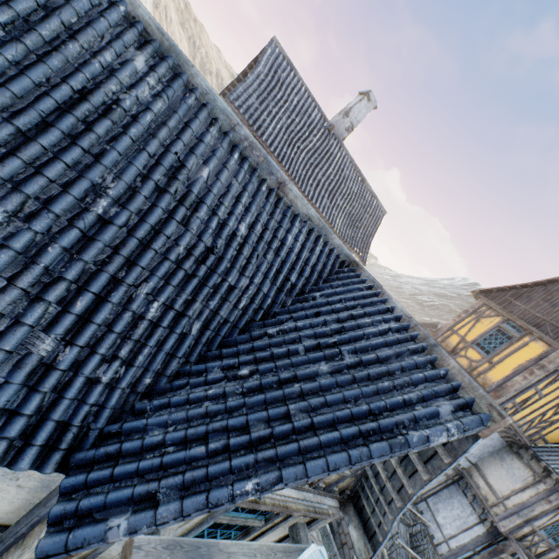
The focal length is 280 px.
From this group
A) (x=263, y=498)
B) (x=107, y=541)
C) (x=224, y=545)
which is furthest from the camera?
(x=263, y=498)

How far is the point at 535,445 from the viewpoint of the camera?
1168 centimetres

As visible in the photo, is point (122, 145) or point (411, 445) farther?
point (122, 145)

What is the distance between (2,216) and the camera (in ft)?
7.39

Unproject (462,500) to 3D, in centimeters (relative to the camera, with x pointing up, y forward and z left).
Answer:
(-1013, 1278, -837)

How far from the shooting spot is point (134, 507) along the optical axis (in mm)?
2164

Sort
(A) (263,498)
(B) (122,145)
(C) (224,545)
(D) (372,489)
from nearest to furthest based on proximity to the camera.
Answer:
(B) (122,145)
(C) (224,545)
(A) (263,498)
(D) (372,489)

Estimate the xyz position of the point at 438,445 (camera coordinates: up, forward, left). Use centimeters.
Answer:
(-191, 321, -183)

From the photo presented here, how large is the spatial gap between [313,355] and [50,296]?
2.66 meters

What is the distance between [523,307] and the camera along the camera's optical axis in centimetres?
1175

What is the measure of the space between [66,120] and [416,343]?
171 inches

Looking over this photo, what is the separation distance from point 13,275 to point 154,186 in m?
1.44

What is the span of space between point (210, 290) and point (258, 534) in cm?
405

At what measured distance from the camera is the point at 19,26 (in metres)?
2.29

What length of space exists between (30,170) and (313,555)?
5.92m

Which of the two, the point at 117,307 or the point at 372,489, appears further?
the point at 372,489

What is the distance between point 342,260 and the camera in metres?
5.00

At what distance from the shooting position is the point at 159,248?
2996 millimetres

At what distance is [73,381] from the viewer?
2.48 m

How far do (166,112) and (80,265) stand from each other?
185 cm

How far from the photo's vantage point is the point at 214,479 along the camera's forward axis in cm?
232

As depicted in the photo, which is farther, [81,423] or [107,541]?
[81,423]

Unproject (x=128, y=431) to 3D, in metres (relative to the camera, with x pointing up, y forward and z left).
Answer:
(-1.42, 2.62, 1.41)
